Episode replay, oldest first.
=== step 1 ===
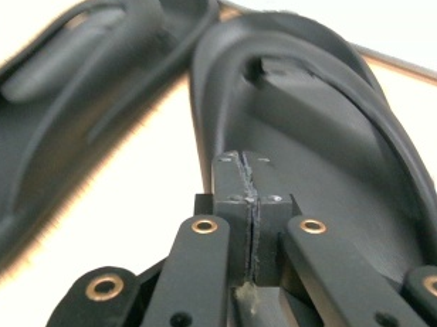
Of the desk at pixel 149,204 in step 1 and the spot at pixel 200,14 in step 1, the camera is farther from the spot at pixel 200,14 in step 1.
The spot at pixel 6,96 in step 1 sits 21.2 centimeters from the camera.
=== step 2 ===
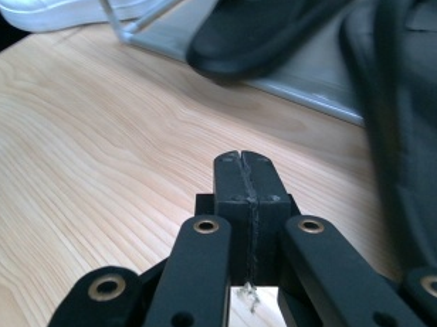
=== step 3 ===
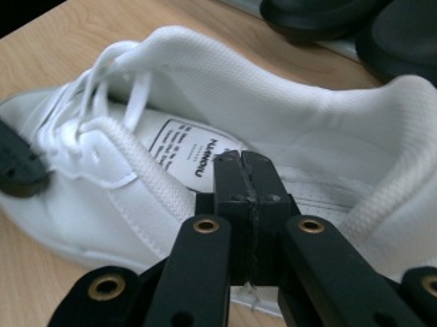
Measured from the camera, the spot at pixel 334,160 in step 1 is 15.8 centimeters away.
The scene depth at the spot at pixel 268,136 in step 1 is 17.1 centimeters.
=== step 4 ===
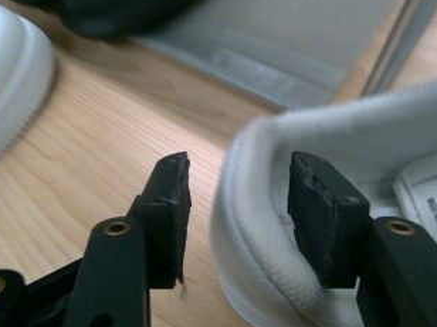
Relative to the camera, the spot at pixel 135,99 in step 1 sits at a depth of 20.6 centimeters.
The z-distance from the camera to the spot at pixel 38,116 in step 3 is 15.7 centimeters.
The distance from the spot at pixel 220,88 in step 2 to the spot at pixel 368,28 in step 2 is 12.3 centimeters.
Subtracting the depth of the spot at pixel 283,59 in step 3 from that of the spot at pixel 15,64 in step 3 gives 10.8 centimeters.
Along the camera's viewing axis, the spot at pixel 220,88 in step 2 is 27.4 centimeters out.
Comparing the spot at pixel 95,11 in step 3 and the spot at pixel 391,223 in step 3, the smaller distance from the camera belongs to the spot at pixel 391,223 in step 3.
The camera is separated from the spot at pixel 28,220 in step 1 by 17.5 centimeters.
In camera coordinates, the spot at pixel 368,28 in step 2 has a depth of 22.9 centimeters.
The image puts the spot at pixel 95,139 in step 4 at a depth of 22.3 centimeters.
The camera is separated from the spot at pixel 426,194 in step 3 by 7.8 centimeters.
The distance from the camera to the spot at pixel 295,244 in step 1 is 6.7 centimeters.
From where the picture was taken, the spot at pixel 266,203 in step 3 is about 7.6 centimeters away.
